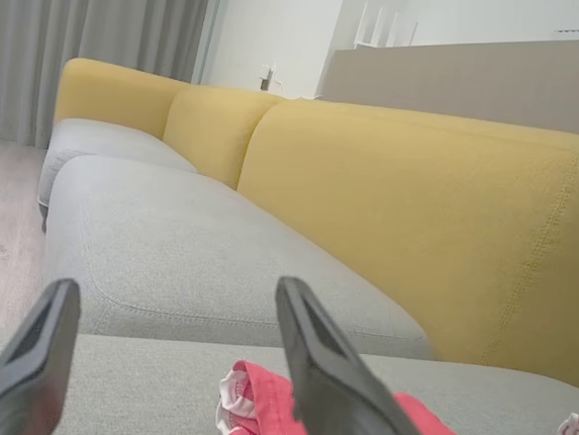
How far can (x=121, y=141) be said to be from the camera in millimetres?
1909

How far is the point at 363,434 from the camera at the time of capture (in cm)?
7.1

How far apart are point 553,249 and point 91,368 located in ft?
2.236

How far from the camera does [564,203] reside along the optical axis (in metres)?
0.791

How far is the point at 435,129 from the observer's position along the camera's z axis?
1047mm

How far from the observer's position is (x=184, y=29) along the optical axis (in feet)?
11.556

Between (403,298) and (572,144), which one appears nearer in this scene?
(572,144)

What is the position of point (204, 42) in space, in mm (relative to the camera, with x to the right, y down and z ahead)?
(-588, -1202, 3466)

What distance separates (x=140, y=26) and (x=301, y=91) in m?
1.827

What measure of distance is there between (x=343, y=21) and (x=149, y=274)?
1601 millimetres

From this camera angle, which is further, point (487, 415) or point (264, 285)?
point (264, 285)

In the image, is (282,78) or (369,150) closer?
(369,150)

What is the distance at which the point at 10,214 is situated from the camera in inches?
67.51

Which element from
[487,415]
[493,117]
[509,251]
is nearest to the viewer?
[487,415]

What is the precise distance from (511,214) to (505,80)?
583 mm

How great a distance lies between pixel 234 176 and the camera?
1.789m

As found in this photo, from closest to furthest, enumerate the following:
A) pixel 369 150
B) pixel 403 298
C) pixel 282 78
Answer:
pixel 403 298 → pixel 369 150 → pixel 282 78

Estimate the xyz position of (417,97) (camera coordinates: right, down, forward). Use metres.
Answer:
(0.348, -0.334, 1.541)

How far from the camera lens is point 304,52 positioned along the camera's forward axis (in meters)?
2.147

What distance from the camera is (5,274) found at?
4.013ft

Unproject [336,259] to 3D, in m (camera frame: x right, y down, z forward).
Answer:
(0.090, 0.085, 1.032)

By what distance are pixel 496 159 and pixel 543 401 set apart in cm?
41.6

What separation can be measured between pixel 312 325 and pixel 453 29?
1.933m
